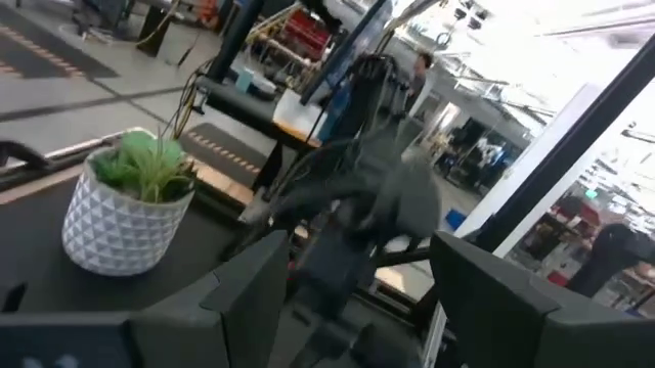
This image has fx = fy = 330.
Query: Which way is the plant pot at column 119, row 230 from the fingertips, left or right, and how far? Reply in plain English.
Result: The side-to-side move that centers the gripper on the plant pot at column 119, row 230 is 26.1 cm left.
Query: Along the approach direction, how far is the plant pot at column 119, row 230 past the fingertips? Reply in plain English.
Result: The approach-axis offset between the TCP and the plant pot at column 119, row 230 is 25.1 cm.
